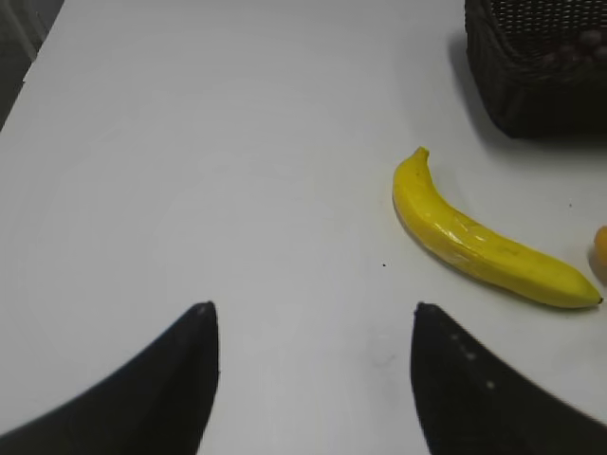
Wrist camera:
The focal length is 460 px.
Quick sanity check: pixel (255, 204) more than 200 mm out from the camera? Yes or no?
Yes
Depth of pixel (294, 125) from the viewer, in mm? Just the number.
474
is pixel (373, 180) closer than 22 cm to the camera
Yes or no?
No
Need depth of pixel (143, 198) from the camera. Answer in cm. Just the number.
42.6
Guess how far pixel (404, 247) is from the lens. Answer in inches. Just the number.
15.2
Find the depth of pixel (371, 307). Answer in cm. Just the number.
35.7
